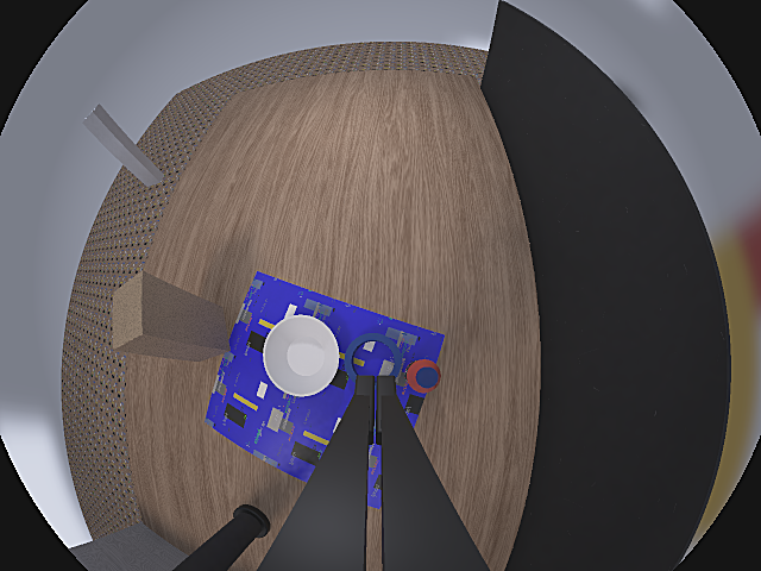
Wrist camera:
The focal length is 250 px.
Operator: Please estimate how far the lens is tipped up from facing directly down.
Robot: Approximately 18 degrees.
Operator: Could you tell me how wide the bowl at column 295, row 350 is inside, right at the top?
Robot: Approximately 14.0 centimetres.
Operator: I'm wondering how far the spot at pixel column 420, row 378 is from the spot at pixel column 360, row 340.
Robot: Approximately 15.2 centimetres.
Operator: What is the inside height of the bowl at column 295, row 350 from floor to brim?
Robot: Approximately 3.4 centimetres.
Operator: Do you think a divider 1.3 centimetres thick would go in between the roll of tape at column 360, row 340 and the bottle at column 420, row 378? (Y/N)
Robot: N.
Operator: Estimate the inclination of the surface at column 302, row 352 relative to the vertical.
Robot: Approximately 90 degrees.
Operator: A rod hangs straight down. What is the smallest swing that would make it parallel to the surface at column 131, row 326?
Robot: Approximately 90 degrees.
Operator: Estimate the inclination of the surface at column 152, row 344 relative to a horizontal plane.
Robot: Approximately 90 degrees.
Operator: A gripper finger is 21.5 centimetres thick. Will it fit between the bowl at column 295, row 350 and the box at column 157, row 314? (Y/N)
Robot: N.
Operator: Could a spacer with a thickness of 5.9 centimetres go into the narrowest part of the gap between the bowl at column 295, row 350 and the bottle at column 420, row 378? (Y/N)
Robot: Y.
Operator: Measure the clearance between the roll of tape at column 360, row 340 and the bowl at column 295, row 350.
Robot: Approximately 1.4 centimetres.
